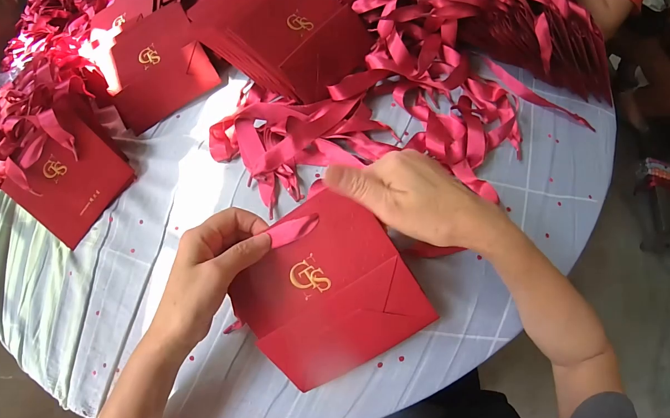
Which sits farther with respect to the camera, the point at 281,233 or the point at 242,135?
the point at 242,135

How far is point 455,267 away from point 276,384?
20.4 cm

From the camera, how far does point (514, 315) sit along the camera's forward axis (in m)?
0.29

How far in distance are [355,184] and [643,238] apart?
1.65 metres

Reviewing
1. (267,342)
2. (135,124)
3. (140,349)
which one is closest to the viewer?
(140,349)

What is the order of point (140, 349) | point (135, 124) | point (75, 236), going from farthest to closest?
1. point (135, 124)
2. point (75, 236)
3. point (140, 349)

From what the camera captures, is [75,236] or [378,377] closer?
[378,377]

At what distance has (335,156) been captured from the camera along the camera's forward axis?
1.185ft

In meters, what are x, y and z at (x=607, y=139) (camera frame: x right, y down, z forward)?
(0.385, -0.113, 0.366)

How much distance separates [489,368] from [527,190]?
853mm

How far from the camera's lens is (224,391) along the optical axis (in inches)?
11.10

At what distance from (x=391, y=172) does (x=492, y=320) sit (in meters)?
0.18

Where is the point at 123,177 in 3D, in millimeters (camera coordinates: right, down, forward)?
(-264, -47, 370)

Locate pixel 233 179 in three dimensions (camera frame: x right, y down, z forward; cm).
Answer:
(-11.2, -3.4, 36.6)

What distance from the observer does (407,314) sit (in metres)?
0.26

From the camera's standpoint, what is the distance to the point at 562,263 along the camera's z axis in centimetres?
30.9

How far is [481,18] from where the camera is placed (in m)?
0.36

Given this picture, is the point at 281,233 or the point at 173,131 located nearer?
the point at 281,233

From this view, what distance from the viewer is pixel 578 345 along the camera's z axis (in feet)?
0.79

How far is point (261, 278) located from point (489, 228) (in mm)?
182

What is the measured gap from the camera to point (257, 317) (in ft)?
0.90

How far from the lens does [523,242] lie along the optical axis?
0.23 meters

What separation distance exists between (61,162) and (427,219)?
16.15 inches
